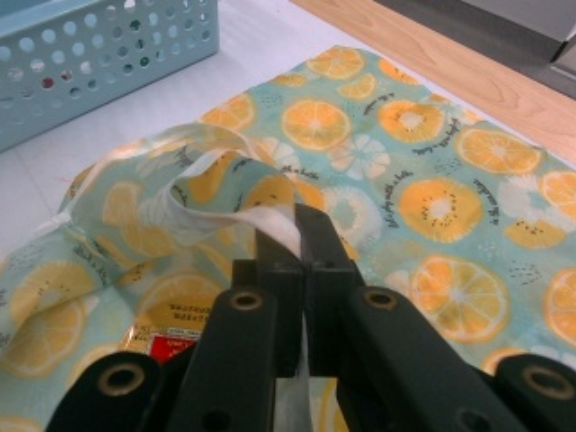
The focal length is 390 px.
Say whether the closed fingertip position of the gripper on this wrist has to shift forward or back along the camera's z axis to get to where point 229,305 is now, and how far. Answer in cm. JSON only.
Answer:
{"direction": "back", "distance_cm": 4.3}

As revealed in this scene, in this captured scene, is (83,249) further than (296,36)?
No

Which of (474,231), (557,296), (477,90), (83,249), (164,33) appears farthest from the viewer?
(477,90)

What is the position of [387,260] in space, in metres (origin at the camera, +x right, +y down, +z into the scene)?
(0.058, 0.026, 0.235)

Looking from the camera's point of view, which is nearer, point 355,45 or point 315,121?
point 315,121

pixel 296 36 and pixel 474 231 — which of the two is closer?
pixel 474 231

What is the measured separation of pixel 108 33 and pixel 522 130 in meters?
0.331

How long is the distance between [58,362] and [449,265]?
220 mm

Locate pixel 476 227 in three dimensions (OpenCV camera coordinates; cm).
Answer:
(11.2, 0.7, 24.5)

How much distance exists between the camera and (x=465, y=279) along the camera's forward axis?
22.8cm

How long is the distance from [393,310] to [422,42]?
1.321 feet

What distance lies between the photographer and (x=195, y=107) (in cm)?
30.9

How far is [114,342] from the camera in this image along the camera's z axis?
0.199 metres

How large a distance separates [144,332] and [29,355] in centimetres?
6.9

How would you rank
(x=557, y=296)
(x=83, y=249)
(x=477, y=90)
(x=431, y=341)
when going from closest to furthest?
(x=431, y=341)
(x=83, y=249)
(x=557, y=296)
(x=477, y=90)

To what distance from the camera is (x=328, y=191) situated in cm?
26.2

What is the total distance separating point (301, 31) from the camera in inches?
14.81

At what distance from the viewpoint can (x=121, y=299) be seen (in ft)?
0.696

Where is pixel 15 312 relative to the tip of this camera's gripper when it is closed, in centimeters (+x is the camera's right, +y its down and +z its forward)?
(-12.5, 3.8, 5.7)

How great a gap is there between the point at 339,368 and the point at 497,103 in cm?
34.8

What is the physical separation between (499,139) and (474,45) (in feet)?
4.714

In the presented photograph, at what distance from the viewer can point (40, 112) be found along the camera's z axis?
0.271 m

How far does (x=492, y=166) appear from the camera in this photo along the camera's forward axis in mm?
268

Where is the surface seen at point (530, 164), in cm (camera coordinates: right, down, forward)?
(15.7, -3.3, 26.8)

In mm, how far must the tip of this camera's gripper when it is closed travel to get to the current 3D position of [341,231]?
137

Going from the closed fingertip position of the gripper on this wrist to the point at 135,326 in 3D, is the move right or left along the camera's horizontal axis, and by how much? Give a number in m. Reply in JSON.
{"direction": "left", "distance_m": 0.077}

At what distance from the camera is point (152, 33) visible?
290mm
